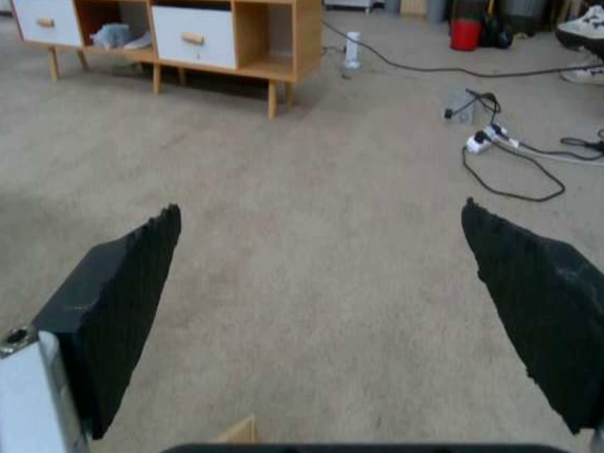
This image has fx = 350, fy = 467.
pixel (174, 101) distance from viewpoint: 1.799 m
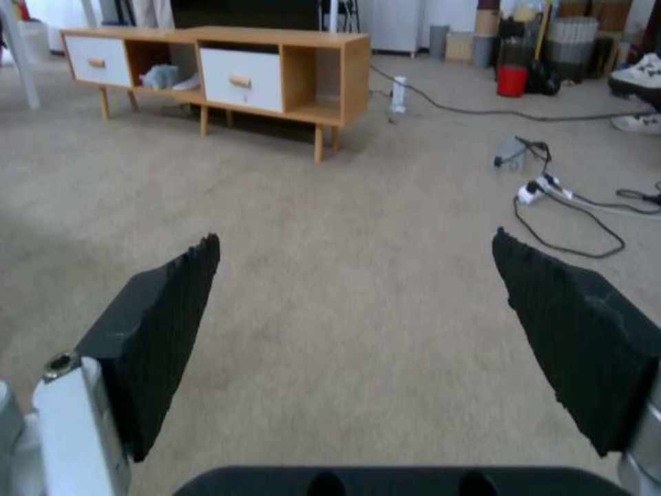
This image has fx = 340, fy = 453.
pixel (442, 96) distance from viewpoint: 2.557 m
